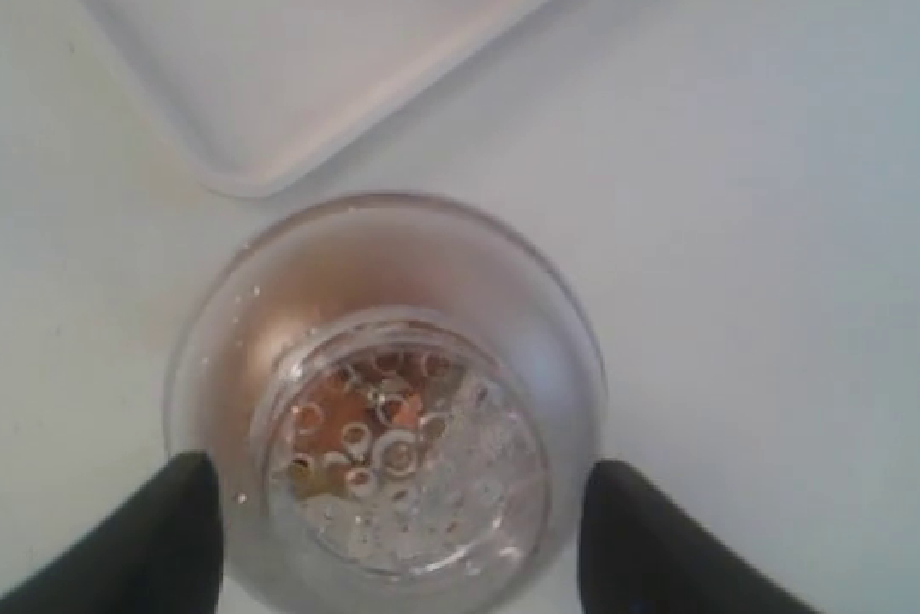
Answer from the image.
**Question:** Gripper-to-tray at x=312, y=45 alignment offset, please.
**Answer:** 1.2 inches to the left, then 2.3 inches up

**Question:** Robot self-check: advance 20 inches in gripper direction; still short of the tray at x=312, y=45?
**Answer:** nope

